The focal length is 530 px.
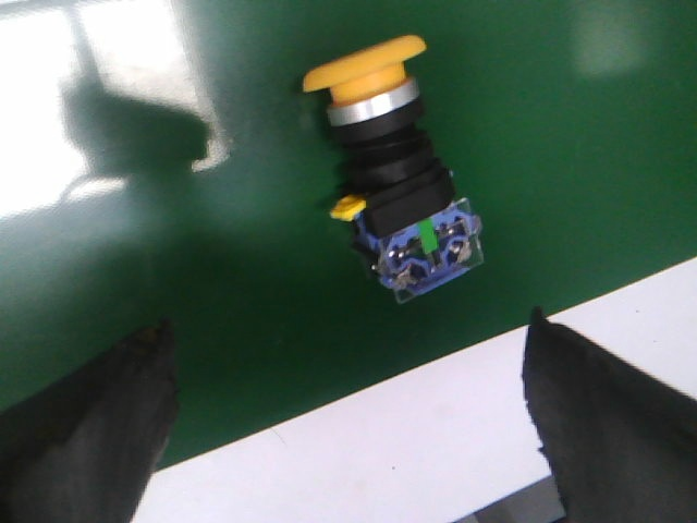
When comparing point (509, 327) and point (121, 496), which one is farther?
point (509, 327)

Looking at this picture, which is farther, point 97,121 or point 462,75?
point 462,75

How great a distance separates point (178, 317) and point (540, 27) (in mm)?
159

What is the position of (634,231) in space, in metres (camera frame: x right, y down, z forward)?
(0.120, -0.002, 0.227)

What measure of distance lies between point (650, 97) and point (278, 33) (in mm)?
145

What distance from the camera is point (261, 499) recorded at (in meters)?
0.242

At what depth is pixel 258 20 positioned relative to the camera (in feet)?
0.515

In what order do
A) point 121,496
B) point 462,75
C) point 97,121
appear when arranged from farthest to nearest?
point 462,75 → point 97,121 → point 121,496

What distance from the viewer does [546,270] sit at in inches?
8.67

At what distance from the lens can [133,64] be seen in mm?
151

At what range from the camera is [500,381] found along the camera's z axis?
10.54 inches

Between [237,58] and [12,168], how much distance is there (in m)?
0.069

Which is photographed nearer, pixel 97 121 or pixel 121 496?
pixel 121 496

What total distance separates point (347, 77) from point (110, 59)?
6.6 centimetres

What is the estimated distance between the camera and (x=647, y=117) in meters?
0.209

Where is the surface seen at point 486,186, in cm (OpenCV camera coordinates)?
(5.1, -1.9, 19.9)

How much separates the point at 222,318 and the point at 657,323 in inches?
10.47

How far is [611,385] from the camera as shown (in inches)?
3.13

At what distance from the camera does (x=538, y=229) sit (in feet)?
0.698

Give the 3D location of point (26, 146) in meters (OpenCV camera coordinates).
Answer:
(-0.088, -0.025, 0.147)

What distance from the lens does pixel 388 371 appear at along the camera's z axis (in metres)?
0.209

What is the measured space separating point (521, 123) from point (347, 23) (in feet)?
0.243

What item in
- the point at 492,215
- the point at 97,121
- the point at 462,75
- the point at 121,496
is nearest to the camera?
the point at 121,496
